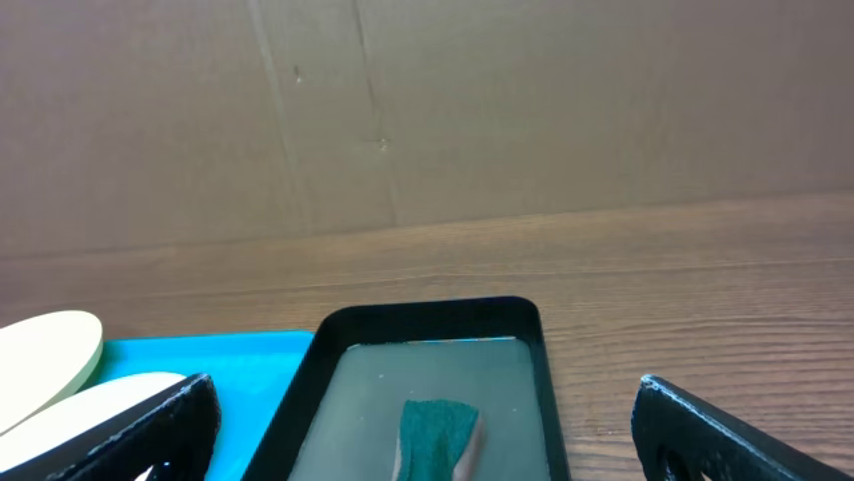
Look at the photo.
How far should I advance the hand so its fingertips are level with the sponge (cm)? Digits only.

12.5

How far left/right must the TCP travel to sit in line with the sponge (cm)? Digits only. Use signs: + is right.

0.8

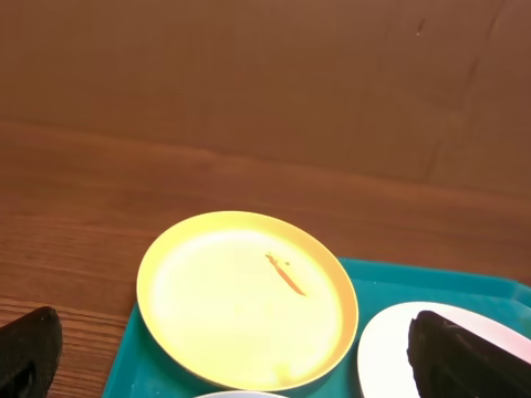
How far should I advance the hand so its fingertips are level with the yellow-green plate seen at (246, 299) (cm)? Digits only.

17.1

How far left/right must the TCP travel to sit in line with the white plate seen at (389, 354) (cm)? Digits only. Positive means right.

12.3

